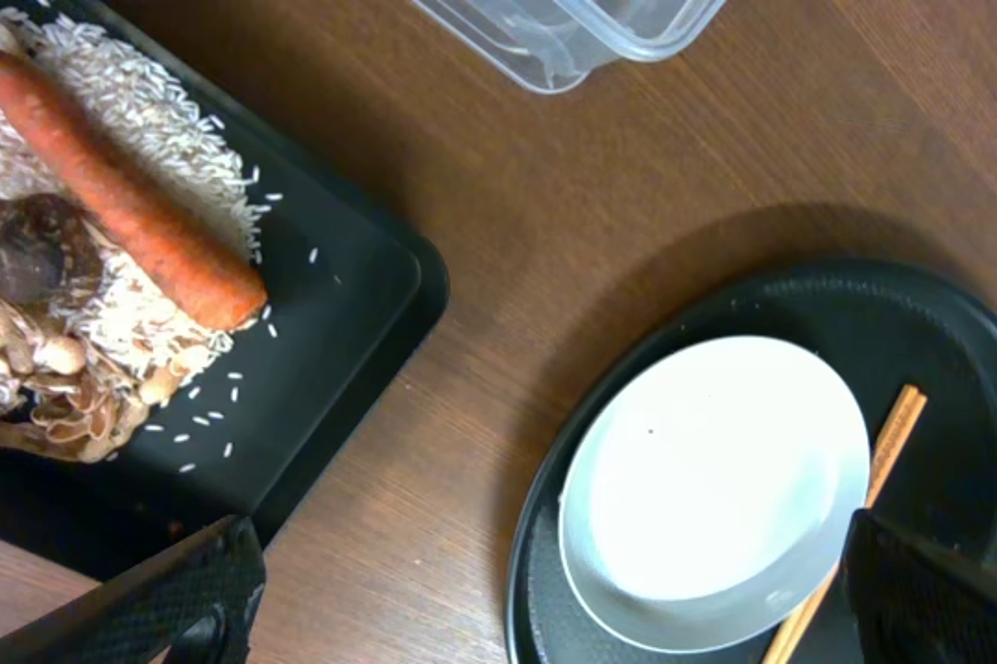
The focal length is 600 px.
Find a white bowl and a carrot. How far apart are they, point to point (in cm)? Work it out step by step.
White bowl: pixel (717, 480), depth ≈ 34.3 cm
Carrot: pixel (205, 277), depth ≈ 22.7 cm
Offset in the image plane ≈ 24.9 cm
Depth offset = 34.3 - 22.7 = 11.6 cm
Distance = sqrt(offset in the image plane^2 + depth offset^2) = sqrt(24.9^2 + 11.6^2) = 27.5 cm
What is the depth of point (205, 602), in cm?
8.0
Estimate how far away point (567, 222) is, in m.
0.295
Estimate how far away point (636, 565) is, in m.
0.342
